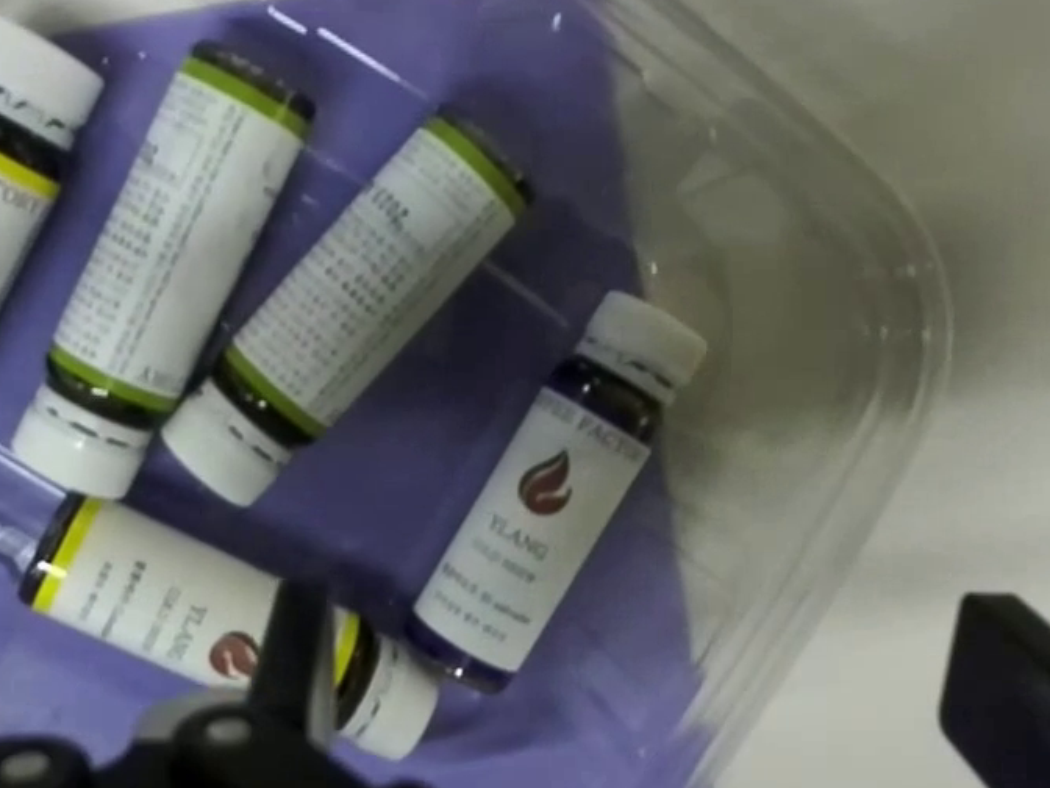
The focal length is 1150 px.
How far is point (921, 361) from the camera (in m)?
0.244
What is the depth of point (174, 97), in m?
0.191
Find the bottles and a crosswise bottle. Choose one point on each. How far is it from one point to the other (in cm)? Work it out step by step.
Bottles: pixel (538, 501), depth: about 21.3 cm
Crosswise bottle: pixel (160, 601), depth: about 20.5 cm
Difference across the image: about 7.1 cm
Depth difference = 21.3 - 20.5 = 0.8 cm
Distance = sqrt(difference across the image^2 + depth difference^2) = sqrt(7.1^2 + 0.8^2) = 7.1 cm
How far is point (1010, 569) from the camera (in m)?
0.258
